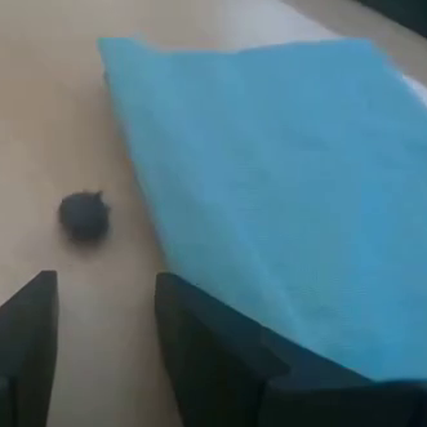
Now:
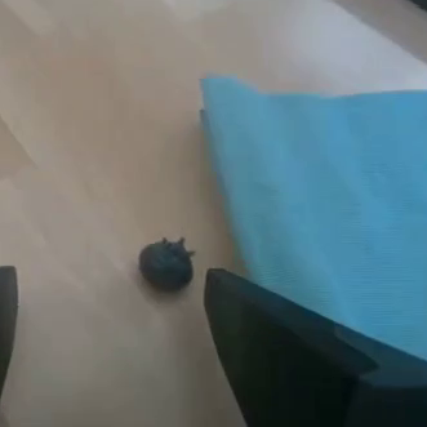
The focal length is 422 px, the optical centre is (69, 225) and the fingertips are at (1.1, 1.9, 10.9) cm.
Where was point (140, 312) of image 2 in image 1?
[63, 266]
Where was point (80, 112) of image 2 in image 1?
out of view
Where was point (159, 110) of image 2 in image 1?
[67, 73]
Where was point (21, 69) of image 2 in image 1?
out of view
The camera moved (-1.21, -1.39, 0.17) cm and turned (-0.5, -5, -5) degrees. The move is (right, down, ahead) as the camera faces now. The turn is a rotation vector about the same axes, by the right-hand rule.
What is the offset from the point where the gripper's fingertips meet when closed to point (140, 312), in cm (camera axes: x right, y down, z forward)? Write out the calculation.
In image 1: (63, 266)
Lens distortion: small
With the camera's turn undone = (63, 266) rotated by (0.5, 5, 5) degrees = (96, 263)
Disparity in y = 263 − 312 = -49 px
Pixels from centre = 263 − 225 = 38 px
Depth = (focal length × move down − pixels from centre × move ahead) ÷ disparity = (422 × (-1.39) − 38 × 0.17) ÷ (-49) = (-586.58 − 6.46) ÷ (-49) = -593.04 ÷ (-49) = 12.1 cm
Right of the camera = (x − centre x) × depth ÷ focal length = (140 − 69) × 12.1 ÷ 422 = 2.0 cm
Down from the camera = (y − centre y) × depth ÷ focal length = (312 − 225) × 12.1 ÷ 422 = 2.5 cm
From the fingertips = (right, down, depth) − fingertips = (2.0, 2.5, 12.1) − (1.1, 1.9, 10.9) = (0.9, 0.6, 1.2) cm
Between the fingers? maybe
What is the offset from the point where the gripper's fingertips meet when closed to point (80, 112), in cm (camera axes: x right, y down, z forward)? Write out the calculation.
In image 1: out of view, so can't triangulate
Depth ≈ 15.1 cm
Right of the camera = (x − centre x) × depth ÷ focal length = (80 − 69) × 15.1 ÷ 422 = 0.4 cm
Down from the camera = (y − centre y) × depth ÷ focal length = (112 − 225) × 15.1 ÷ 422 = -4.0 cm
From the fingertips = (right, down, depth) − fingertips = (0.4, -4.0, 15.1) − (1.1, 1.9, 10.9) = (-0.7, -5.9, 4.2) cm
Between the fingers? no
